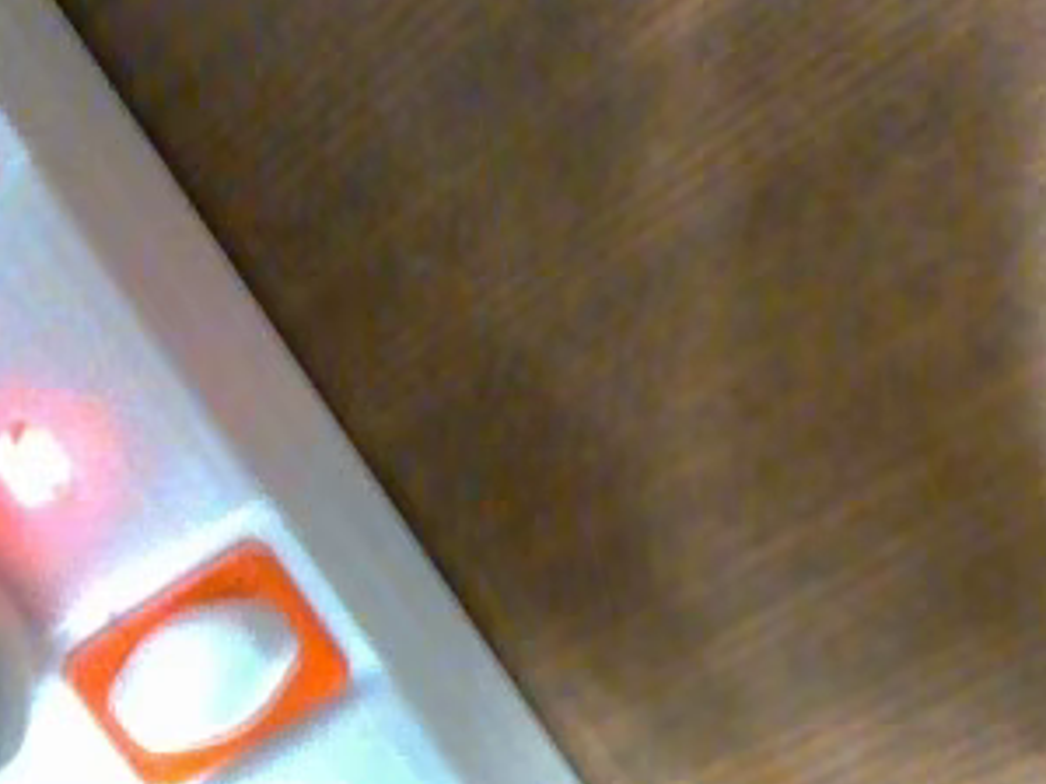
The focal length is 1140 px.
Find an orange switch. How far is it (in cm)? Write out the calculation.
Pixel: (208, 670)
Endpoints: (111, 735), (306, 605)
Size in pixels = sqrt((306 - 111)^2 + (735 - 605)^2) = 234 px
Physical size: about 2.1 cm
Distance = focal length * physical size / size in pixels = 1140 * 2.1 / 234 = 10.2 cm
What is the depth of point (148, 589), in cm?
9.8
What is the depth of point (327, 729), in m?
0.101
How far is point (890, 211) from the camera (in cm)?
10.5
